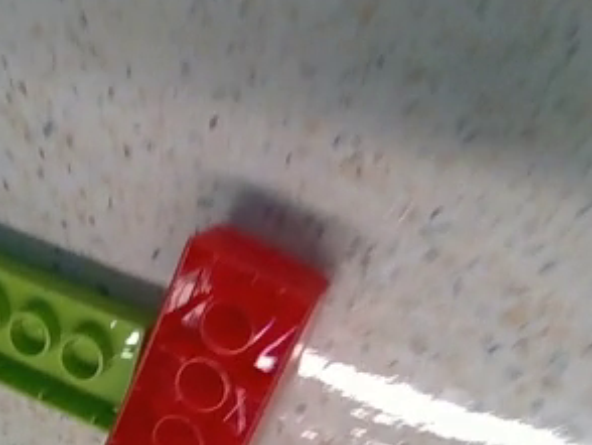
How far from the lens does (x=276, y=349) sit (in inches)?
6.79

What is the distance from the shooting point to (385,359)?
0.192 m

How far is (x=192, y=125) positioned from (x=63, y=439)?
9.8 centimetres

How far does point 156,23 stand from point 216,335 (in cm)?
7.7

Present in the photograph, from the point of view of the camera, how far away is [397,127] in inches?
7.17

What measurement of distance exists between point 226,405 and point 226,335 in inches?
0.66

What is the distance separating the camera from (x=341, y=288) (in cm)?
19.1

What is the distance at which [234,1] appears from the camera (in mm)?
186

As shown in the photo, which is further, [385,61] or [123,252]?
[123,252]

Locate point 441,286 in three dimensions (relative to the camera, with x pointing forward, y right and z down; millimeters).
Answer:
(186, 33, 15)

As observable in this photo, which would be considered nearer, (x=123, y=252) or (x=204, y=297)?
(x=204, y=297)

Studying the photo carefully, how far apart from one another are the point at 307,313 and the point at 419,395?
1.63 inches

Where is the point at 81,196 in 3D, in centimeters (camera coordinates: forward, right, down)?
(20.4, -5.7, -0.7)

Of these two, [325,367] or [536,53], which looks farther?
[325,367]

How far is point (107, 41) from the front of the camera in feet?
0.640

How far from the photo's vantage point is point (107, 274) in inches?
8.10

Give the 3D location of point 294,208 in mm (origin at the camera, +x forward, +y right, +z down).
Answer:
(191, -1, -3)

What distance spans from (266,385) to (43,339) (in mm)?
69

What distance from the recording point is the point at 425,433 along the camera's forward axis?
193 mm

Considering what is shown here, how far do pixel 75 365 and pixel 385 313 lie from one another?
81 millimetres

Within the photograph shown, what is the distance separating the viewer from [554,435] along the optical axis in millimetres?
185
